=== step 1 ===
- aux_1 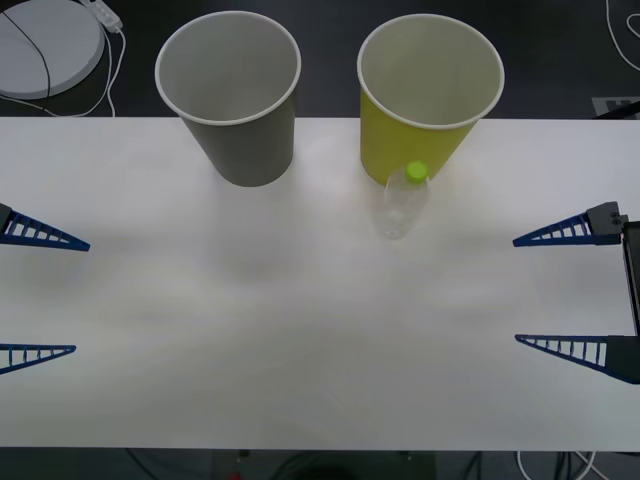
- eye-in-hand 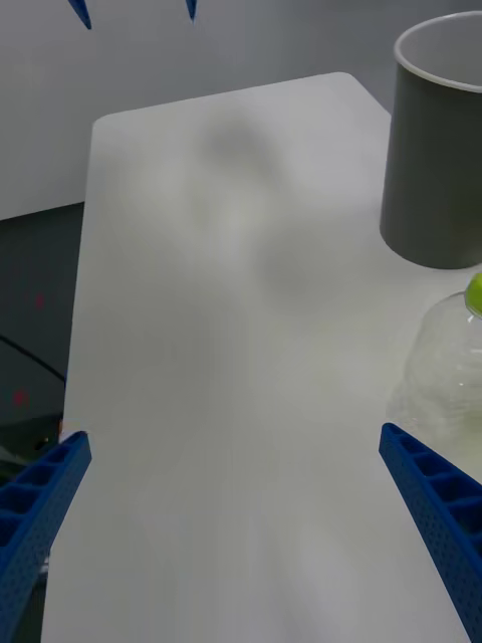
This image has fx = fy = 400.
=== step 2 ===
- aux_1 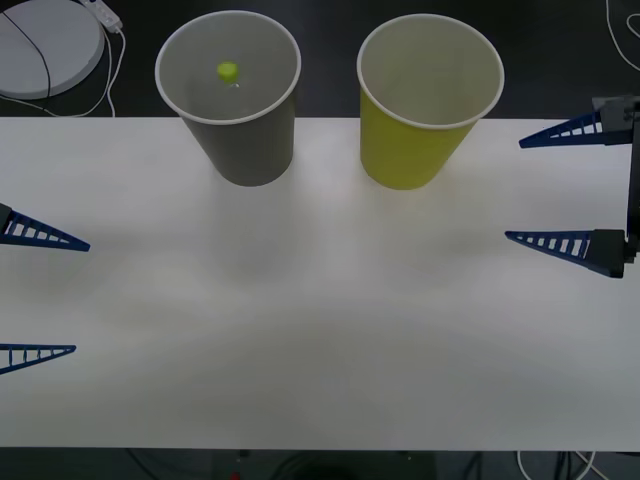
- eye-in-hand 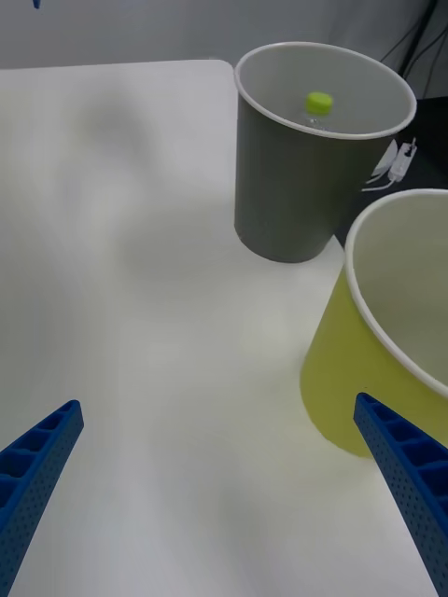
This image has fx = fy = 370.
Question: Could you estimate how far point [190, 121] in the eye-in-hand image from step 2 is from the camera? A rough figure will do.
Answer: Approx. 0.8 m

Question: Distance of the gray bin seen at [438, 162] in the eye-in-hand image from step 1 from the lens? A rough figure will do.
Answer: Approx. 0.4 m

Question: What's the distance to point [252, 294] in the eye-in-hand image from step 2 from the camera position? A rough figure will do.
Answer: Approx. 0.5 m

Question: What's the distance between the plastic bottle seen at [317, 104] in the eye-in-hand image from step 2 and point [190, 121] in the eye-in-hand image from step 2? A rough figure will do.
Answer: Approx. 0.4 m

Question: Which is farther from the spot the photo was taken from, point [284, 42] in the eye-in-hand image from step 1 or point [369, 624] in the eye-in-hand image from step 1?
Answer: Point [284, 42] in the eye-in-hand image from step 1

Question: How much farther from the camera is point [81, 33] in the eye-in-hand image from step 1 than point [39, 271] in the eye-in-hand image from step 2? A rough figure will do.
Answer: 0.9 m

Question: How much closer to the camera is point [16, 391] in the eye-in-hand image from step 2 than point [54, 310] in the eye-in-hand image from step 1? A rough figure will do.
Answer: 1.1 m

